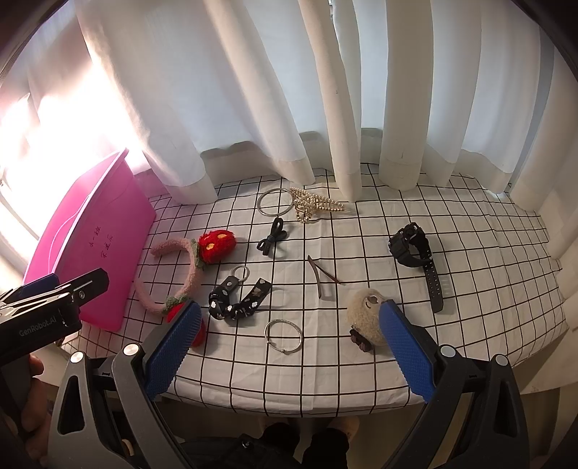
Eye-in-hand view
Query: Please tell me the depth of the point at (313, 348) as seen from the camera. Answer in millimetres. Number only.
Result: 266
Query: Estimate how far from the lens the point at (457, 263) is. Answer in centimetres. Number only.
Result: 28.7
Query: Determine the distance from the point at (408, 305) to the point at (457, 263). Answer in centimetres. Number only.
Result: 12.1
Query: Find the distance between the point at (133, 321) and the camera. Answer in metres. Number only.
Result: 0.320
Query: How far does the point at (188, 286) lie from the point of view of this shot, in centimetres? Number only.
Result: 31.0
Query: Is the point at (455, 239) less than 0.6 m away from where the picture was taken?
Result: yes
